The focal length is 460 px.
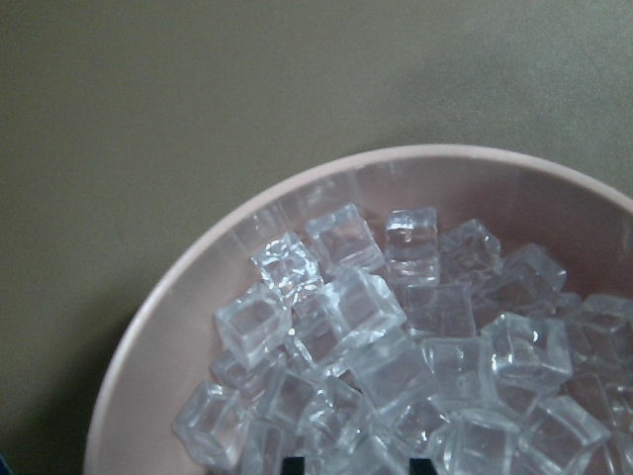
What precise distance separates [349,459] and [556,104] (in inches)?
7.46

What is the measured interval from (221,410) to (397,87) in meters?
0.17

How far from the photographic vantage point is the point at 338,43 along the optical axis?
22.4 centimetres

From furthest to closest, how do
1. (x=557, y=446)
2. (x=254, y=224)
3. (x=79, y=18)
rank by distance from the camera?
(x=79, y=18) → (x=557, y=446) → (x=254, y=224)

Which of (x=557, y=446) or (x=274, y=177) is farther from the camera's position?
(x=274, y=177)

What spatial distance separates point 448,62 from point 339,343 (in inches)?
5.79

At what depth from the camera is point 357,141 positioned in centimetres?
22.4

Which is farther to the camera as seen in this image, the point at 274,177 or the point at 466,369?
the point at 274,177

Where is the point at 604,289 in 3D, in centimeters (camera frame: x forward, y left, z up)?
(16.6, -10.4, -1.9)

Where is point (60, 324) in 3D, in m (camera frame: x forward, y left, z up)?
(0.223, 0.126, -0.043)

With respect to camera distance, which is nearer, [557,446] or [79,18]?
[557,446]

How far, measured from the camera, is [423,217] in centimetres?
17.8

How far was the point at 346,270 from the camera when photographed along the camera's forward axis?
0.17 meters

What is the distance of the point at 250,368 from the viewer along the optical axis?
0.593 feet

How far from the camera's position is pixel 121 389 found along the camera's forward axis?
0.14 metres

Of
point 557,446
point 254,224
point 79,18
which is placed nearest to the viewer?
point 254,224

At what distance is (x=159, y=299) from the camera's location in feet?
0.42

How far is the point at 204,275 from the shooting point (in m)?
0.15

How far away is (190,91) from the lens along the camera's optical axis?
0.22m

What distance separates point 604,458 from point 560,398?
2.9cm

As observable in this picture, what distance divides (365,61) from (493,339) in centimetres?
14.1

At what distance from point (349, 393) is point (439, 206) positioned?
0.08 meters

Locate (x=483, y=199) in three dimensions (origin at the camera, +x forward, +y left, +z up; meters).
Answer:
(0.161, -0.058, 0.013)
